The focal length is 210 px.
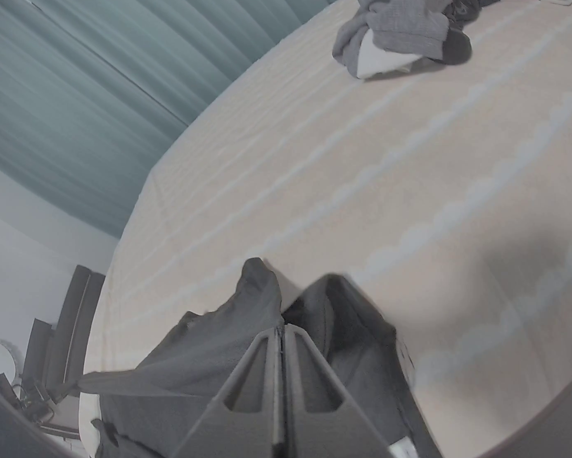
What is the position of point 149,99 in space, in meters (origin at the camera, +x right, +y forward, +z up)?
(-0.898, 1.106, 0.846)

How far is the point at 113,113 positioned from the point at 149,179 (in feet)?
2.15

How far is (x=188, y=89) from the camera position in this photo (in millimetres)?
1119

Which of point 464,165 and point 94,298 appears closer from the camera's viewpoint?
point 464,165

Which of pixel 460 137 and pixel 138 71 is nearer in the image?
pixel 460 137

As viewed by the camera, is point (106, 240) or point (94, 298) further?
point (106, 240)

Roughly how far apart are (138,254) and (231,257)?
43.9 centimetres

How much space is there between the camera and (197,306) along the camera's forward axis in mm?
249

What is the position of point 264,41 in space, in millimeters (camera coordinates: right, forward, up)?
(-117, 999, 1107)

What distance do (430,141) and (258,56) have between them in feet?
4.43

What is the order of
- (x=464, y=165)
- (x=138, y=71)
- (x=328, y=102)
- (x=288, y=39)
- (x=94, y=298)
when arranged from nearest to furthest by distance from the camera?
(x=464, y=165) → (x=328, y=102) → (x=288, y=39) → (x=138, y=71) → (x=94, y=298)

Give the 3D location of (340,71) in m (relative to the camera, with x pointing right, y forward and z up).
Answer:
(0.096, 0.306, 0.266)

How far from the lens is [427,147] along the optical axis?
158 mm

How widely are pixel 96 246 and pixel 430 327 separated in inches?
105.17

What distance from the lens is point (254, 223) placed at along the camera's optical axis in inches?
10.08

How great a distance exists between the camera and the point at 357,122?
0.736 feet

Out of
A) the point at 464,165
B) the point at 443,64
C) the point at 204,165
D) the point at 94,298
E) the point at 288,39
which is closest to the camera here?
the point at 464,165

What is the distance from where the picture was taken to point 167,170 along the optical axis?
0.81m

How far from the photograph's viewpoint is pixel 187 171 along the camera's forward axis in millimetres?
568

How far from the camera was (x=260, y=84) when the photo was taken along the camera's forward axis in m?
0.56

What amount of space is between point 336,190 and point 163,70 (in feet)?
4.79

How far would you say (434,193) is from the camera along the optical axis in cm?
14.1

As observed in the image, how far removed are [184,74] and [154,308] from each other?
1.37 metres
